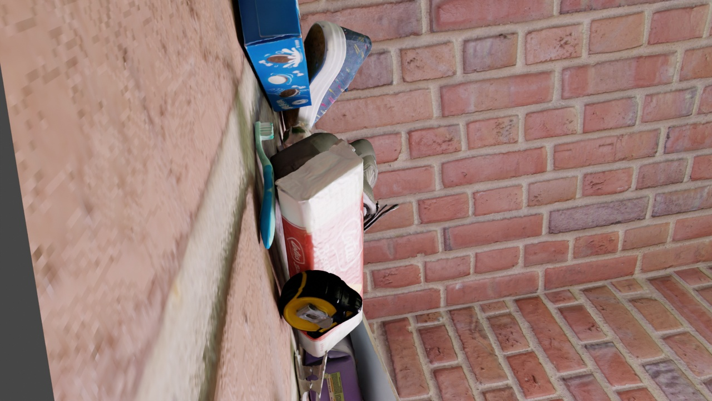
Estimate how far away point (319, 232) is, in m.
0.46
